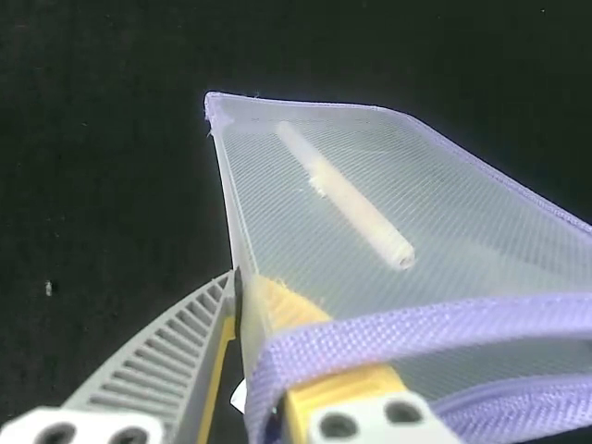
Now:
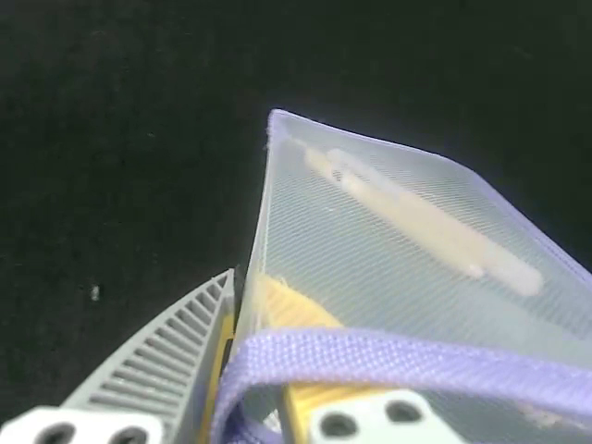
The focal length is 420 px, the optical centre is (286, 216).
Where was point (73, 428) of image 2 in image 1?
on the gripper
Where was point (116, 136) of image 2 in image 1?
[49, 130]
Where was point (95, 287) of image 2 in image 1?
[48, 282]
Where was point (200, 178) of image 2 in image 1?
[140, 161]
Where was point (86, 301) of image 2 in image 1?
[42, 297]
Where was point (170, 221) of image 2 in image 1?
[116, 209]
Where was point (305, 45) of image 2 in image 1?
[232, 12]
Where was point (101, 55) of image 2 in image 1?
[23, 49]
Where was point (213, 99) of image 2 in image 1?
[143, 79]
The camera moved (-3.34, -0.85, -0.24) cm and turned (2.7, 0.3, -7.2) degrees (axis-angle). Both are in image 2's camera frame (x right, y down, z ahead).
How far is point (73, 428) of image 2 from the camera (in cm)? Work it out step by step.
Match in image 1: it moves with the camera, so can't triangulate
Depth by eye: about 6.8 cm
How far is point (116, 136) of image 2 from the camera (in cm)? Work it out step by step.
Match in image 1: (49, 130)
Lens distortion: small
Without the rotation = (49, 130) rotated by (-2.7, -0.3, 7.2) degrees = (60, 121)
Shift in x = 60 - 116 = -56 px
Pixels from centre = 60 - 286 = -226 px
Depth = (focal length * move right - pixels from centre * move ahead) / shift = (420 * (-3.34) - (-226) * (-0.24)) / (-56) = (-1402.8 - 54.24) / (-56) = -1457.04 / (-56) = 26.0 cm
